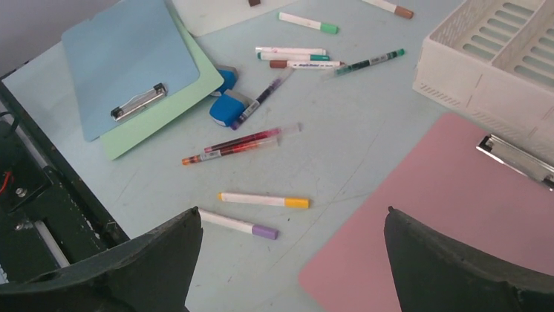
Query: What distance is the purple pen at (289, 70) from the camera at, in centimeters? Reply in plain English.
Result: I'd say 52.4 cm.
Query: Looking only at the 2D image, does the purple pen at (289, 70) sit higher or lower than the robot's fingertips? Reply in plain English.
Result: In the 2D image, the purple pen at (289, 70) appears higher than the robot's fingertips.
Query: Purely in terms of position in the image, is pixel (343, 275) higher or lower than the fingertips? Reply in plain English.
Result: Pixel (343, 275) is lower in the image.
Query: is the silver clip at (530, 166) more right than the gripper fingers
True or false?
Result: True.
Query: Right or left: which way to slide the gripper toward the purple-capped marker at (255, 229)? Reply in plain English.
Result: Confirmed: left.
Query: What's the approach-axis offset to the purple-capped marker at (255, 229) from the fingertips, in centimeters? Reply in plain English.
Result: About 11.8 cm, forward only.
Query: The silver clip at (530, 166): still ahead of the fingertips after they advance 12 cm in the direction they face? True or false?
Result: True.
